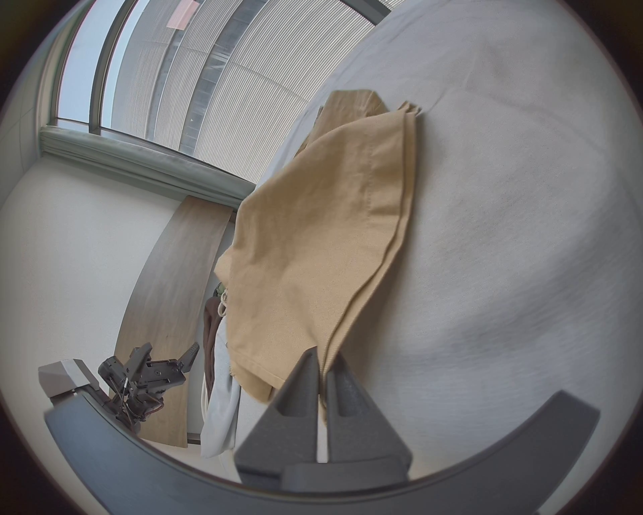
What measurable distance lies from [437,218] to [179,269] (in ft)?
3.773

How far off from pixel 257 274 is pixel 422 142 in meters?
0.161

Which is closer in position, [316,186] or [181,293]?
[316,186]

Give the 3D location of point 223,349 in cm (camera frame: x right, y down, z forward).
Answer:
(-20.2, 18.8, 30.6)

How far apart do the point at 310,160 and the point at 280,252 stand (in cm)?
7.3

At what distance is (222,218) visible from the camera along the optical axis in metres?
1.160

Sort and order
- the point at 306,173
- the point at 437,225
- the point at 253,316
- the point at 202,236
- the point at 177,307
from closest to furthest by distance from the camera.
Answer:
1. the point at 437,225
2. the point at 306,173
3. the point at 253,316
4. the point at 177,307
5. the point at 202,236

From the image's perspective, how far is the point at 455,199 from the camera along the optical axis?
66mm

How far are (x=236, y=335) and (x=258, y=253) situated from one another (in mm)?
85

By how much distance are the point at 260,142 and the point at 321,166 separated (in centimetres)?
123.8

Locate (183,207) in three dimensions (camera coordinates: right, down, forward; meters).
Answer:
(-1.000, -0.372, 1.027)

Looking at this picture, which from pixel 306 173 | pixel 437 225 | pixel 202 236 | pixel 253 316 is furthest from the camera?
pixel 202 236

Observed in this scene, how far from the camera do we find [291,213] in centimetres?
12.6

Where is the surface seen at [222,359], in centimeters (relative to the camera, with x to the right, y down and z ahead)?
(-20.0, 20.5, 29.4)

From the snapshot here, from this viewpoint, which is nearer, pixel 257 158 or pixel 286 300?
pixel 286 300

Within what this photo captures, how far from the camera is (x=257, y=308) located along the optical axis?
14.4 centimetres

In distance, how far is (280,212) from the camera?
0.128m

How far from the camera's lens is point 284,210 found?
126 millimetres

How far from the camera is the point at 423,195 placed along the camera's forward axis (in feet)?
0.273

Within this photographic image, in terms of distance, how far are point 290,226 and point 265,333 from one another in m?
0.089

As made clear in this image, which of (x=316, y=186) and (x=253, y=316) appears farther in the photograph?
(x=253, y=316)

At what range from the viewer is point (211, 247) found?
3.296 ft

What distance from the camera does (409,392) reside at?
0.059m
